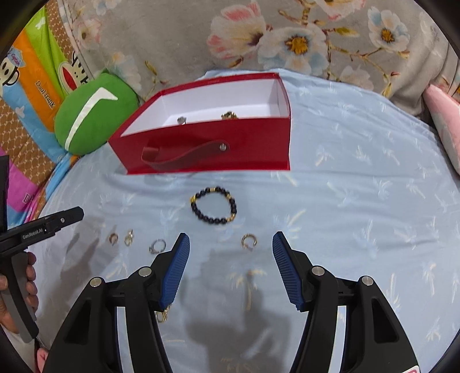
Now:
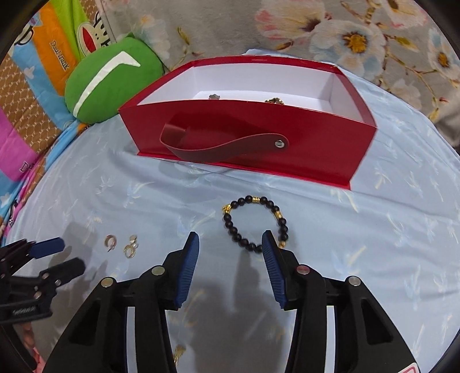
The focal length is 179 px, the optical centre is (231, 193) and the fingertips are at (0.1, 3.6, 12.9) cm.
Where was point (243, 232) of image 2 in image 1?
[205, 212]
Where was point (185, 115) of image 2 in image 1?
[157, 138]
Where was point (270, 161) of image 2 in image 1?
[221, 161]
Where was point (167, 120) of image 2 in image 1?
[145, 144]
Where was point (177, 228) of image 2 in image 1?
[160, 219]
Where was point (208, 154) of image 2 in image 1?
[176, 163]
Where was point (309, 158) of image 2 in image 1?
[248, 153]
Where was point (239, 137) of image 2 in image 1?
[194, 147]
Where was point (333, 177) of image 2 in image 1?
[271, 163]
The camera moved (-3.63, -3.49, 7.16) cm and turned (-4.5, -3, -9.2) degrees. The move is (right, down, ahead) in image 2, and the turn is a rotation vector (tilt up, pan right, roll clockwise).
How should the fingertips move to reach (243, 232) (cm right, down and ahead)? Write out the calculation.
Same point in image 1: (205, 212)
Lens distortion: small
With the camera's turn undone = (205, 212) rotated by (4.5, 3, 9.2) degrees = (213, 194)
Disparity in y = 194 - 232 = -38 px
Pixels from centre = 194 - 193 = 1 px
Depth = (focal length * move down - pixels from centre * move ahead) / disparity = (179 * (-3.49) - 1 * 7.16) / (-38) = (-624.71 - 7.16) / (-38) = -631.87 / (-38) = 16.6 cm
Right of the camera = (x - centre x) * depth / focal length = (243 - 231) * 16.6 / 179 = 1.1 cm
Down from the camera = (y - centre y) * depth / focal length = (232 - 193) * 16.6 / 179 = 3.6 cm
Offset = (right, down, depth) - fingertips = (1.1, 3.6, 16.6) - (0.1, 3.6, 12.9) = (1.0, 0.0, 3.7) cm
Is that point where the fingertips would close? no
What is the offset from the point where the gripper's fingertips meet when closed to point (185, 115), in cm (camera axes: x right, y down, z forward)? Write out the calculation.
Same point in image 1: (157, 138)
Lens distortion: small
With the camera's turn undone = (157, 138) rotated by (4.5, 3, 9.2) degrees = (177, 113)
Disparity in x = 177 - 185 = -8 px, too small to triangulate
Depth by eye ~ 18.2 cm
Right of the camera ~ -5.1 cm
Down from the camera ~ -8.7 cm
Offset = (right, down, depth) - fingertips = (-5.1, -8.7, 18.2) - (0.1, 3.6, 12.9) = (-5.2, -12.3, 5.3) cm
Is that point where the fingertips would close? no
